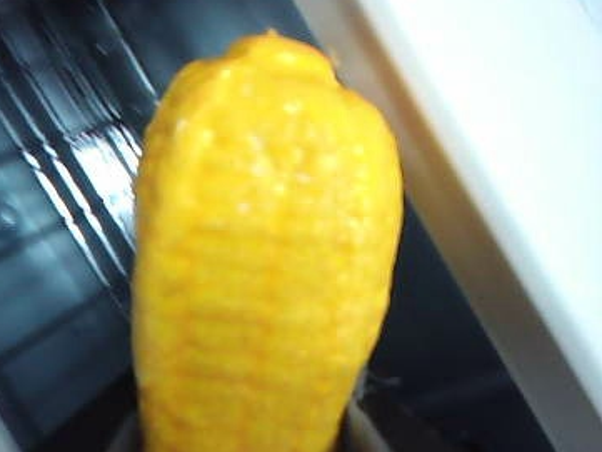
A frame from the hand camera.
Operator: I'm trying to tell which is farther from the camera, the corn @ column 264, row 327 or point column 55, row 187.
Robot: Point column 55, row 187
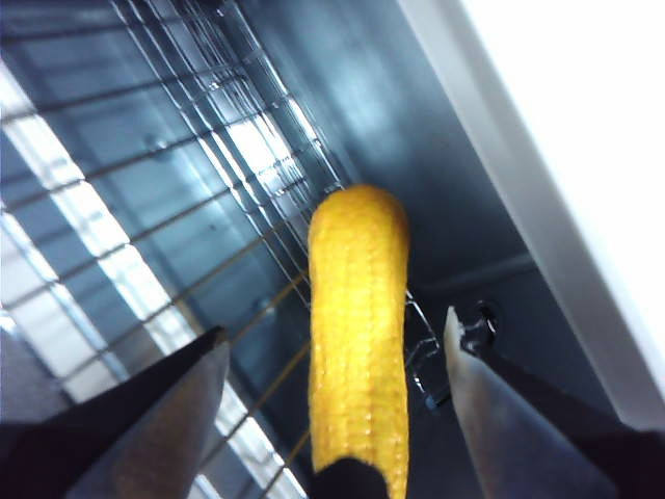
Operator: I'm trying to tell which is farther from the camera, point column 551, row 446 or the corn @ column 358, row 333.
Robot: The corn @ column 358, row 333
